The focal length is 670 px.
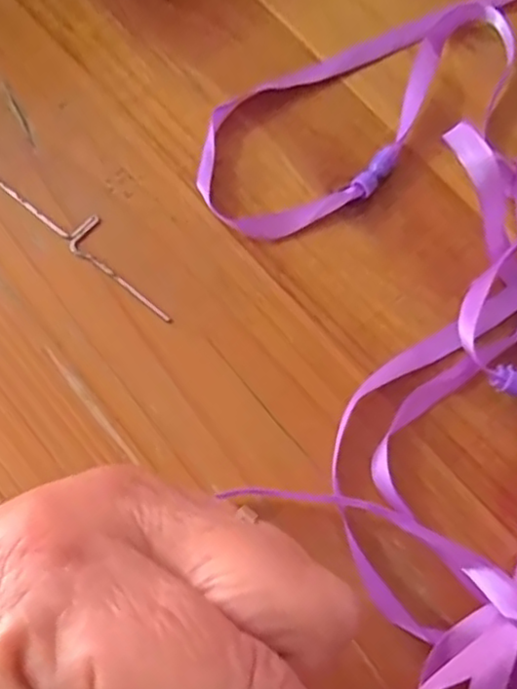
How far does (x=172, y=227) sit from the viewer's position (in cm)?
26.3

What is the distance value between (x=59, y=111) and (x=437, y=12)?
163mm

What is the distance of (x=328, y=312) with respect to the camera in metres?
0.26

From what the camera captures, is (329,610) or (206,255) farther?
(206,255)

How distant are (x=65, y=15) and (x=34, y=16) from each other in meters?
0.01

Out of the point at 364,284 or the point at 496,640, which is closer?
the point at 496,640

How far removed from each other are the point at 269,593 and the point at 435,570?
5.25 inches

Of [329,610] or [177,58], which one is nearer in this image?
[329,610]

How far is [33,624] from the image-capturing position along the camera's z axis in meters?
0.09

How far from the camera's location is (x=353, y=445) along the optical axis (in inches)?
9.12

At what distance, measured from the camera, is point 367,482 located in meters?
0.23

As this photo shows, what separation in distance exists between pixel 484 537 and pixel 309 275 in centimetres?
11.4

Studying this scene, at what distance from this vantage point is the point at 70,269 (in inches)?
9.99

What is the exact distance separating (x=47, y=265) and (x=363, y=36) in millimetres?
162

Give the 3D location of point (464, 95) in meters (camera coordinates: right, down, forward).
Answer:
(0.085, -0.102, 0.295)

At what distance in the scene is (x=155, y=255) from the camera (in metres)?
0.26

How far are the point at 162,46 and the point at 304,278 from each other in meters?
0.12

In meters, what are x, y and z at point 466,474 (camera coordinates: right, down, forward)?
(0.074, 0.046, 0.236)

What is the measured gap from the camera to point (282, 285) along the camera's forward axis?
0.842 ft

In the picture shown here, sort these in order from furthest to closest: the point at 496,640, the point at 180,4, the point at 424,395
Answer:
the point at 180,4 → the point at 424,395 → the point at 496,640

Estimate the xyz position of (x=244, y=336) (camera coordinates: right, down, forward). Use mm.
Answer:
(-5, -2, 247)

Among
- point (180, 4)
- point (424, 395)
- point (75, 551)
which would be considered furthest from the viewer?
point (180, 4)

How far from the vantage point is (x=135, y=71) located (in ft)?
0.95
